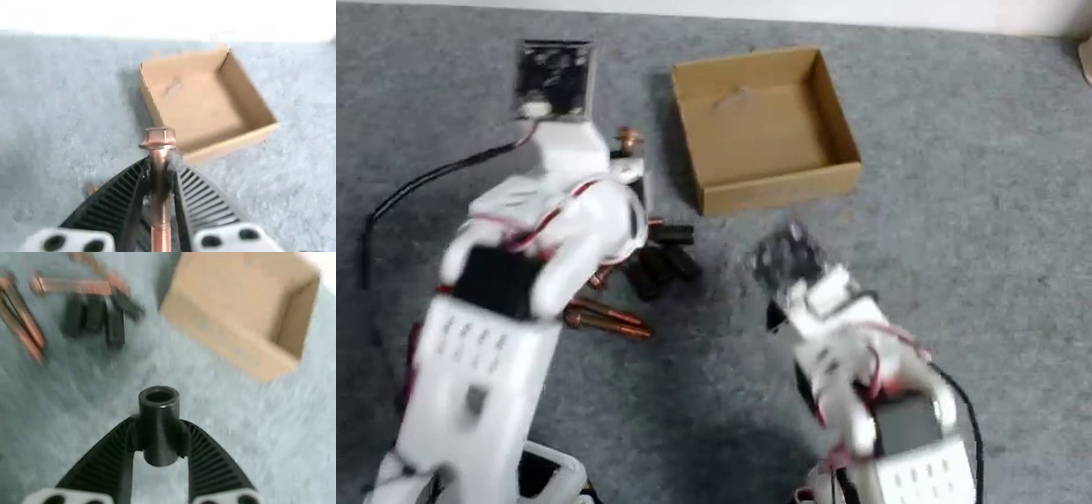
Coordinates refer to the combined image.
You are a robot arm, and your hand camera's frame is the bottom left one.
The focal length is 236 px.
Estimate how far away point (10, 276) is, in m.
0.220
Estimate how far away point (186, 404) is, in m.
0.246
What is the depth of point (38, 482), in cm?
18.2
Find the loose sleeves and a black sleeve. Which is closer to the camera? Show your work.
Loose sleeves: at (94, 315), depth ≈ 22.7 cm
Black sleeve: at (159, 410), depth ≈ 10.8 cm
Comparison: 10.8 < 22.7
Closer: black sleeve
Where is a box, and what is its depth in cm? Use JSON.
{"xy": [230, 341], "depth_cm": 25.4}
